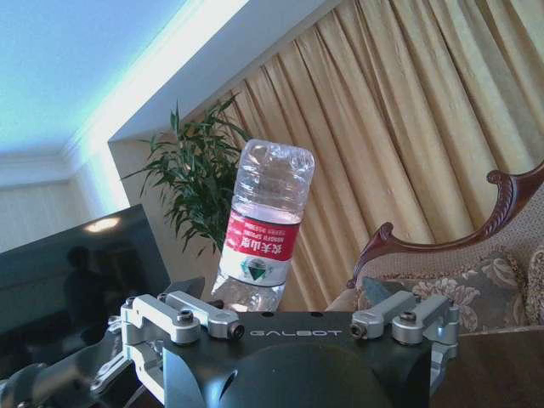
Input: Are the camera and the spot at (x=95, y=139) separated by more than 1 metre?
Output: yes
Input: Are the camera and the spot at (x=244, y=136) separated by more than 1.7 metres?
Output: yes
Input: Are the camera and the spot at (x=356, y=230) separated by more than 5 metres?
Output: no
